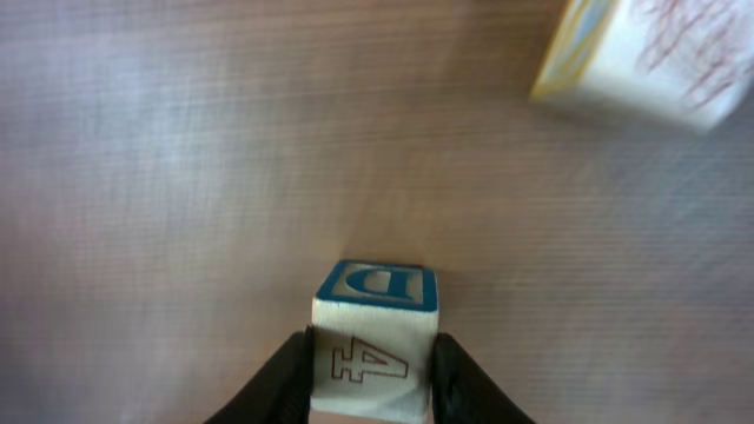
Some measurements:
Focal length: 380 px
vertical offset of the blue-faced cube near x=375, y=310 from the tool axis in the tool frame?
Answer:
The blue-faced cube is 1.4 cm up.
